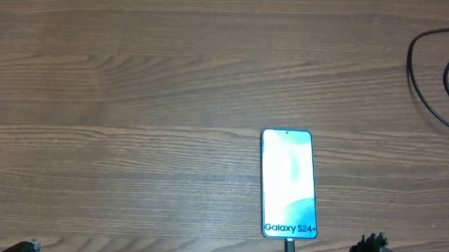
Query: How wide is the phone near [287, 157] where the fingers would close on it?
Result: 0.076 m
Query: Where along the depth axis is the phone near [287, 157], counting from the camera?
Result: 0.456 m
